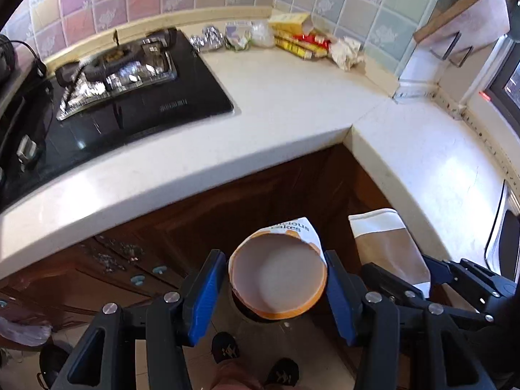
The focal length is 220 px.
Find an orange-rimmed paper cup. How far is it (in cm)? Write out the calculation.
Position in the image: (277, 278)
Endpoints: (230, 285), (325, 260)
Size in pixels = √((325 − 230)² + (285 − 260)²) = 98 px
Real size ≈ 4.6 cm
Depth = focal length × real size / size in pixels = 220 × 4.6 / 98 = 10.3 cm
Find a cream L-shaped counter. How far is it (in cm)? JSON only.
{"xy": [298, 112], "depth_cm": 31.6}
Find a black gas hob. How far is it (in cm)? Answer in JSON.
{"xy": [129, 87], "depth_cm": 27.3}
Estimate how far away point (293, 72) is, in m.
0.379
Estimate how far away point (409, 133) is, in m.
0.362
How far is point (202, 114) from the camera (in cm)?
27.3
